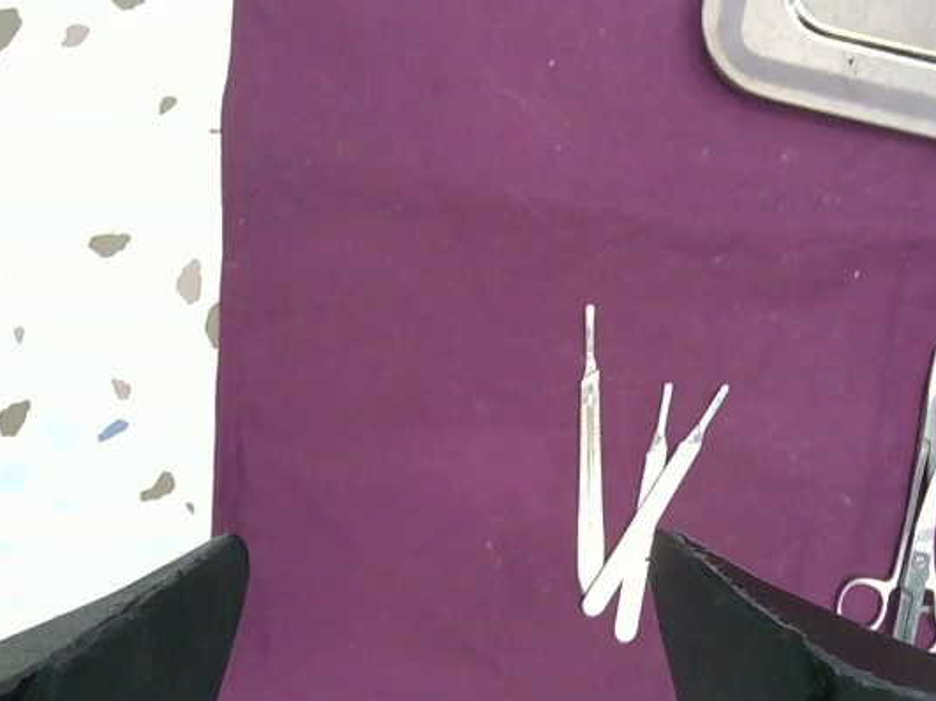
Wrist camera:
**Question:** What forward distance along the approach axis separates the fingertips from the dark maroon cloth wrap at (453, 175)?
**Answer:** 20.9cm.

